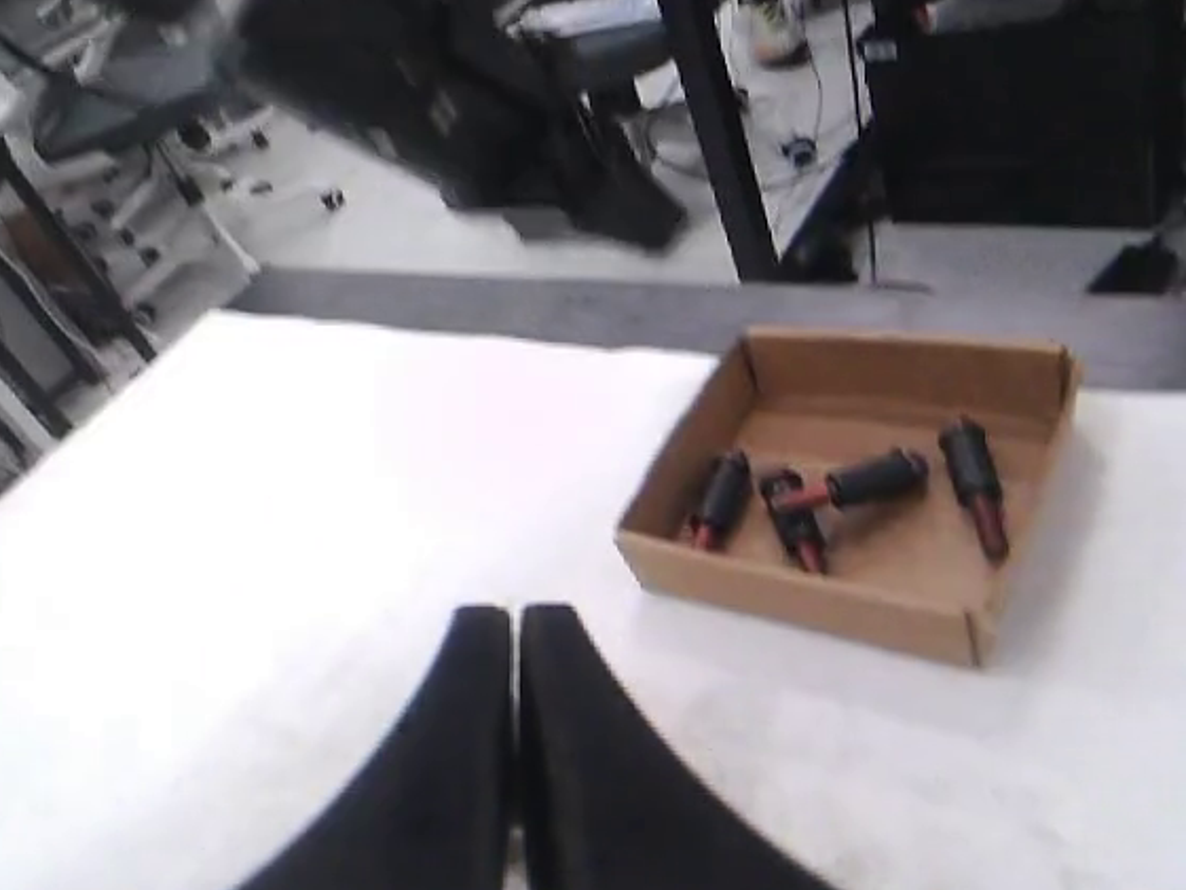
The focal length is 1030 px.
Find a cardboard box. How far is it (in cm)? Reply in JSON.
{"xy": [817, 402], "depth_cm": 53.7}
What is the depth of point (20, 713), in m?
0.578
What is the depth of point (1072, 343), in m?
0.507
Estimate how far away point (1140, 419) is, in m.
0.458
